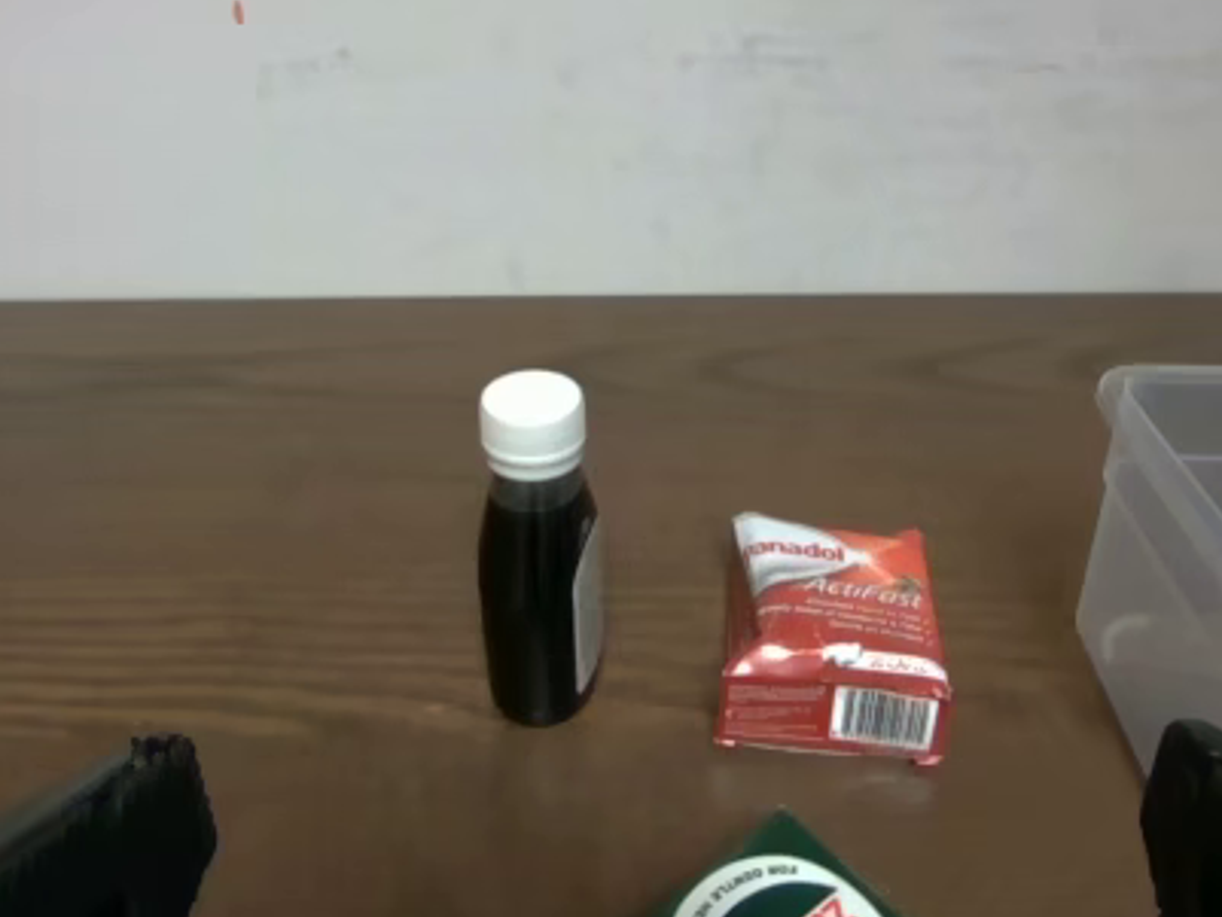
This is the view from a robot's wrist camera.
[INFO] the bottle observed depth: 11.4 inches
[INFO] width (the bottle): 1.4 inches
